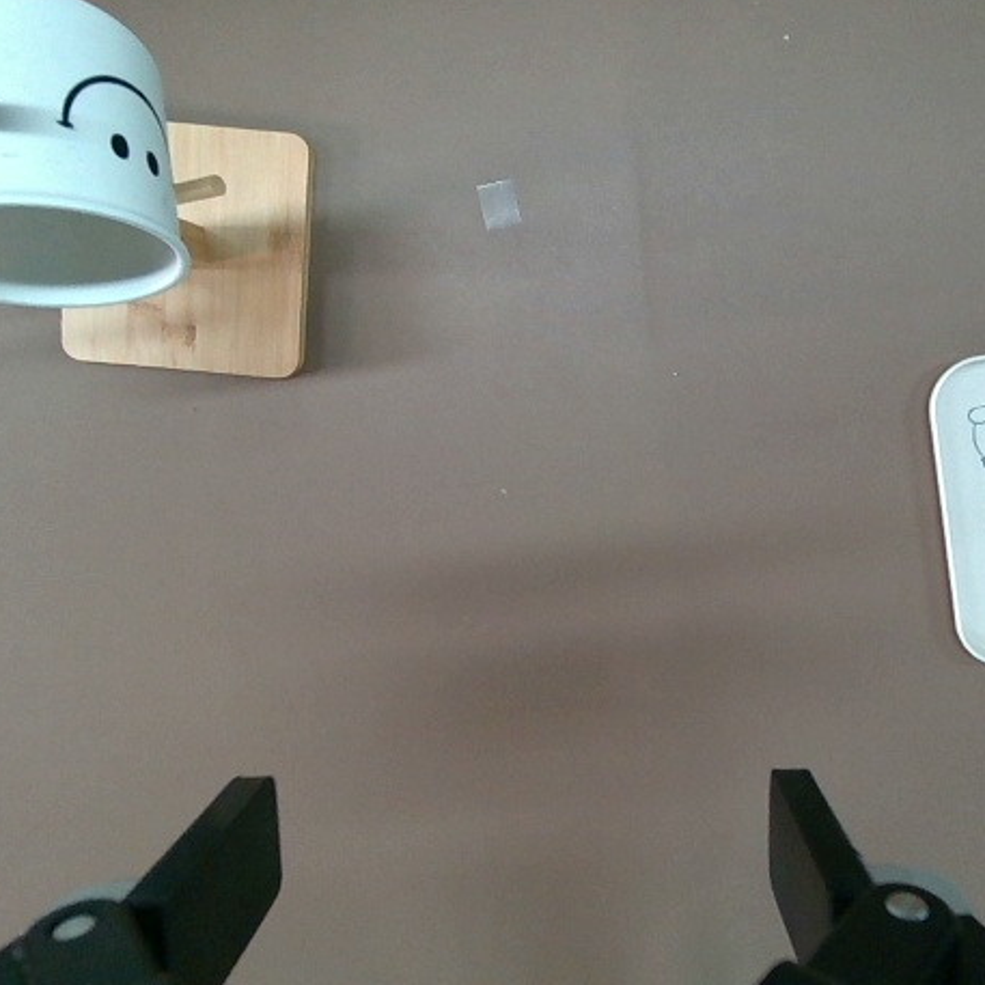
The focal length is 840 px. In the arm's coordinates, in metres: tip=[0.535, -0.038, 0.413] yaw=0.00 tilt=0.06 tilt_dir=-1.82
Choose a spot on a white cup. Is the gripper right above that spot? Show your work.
White cup: at (42, 203)
Going straight down, the gripper lands at: (576, 478)
Offset right in the picture ≈ -0.166 m
Offset up in the picture ≈ 0.138 m
Picture right, in the arm's axes = (cos(yaw), sin(yaw)) = (cos(0.00), sin(0.00)) = (1.000, 0.000)
Picture up, in the arm's axes = (-sin(yaw), cos(yaw)) = (0.000, 1.000)
Move = offset right * picture right + offset up * picture up = -0.166 * (1.000, 0.000) + 0.138 * (0.000, 1.000) = (-0.166, 0.138) m
Goal = tip + move = (0.535, -0.038) + (-0.166, 0.138) = (0.369, 0.100) m
Length of the move = sqrt((-0.166)^2 + 0.138^2) = 0.216 m
Lined up (within 0.02 m)? 0.216 >= 0.02, so no
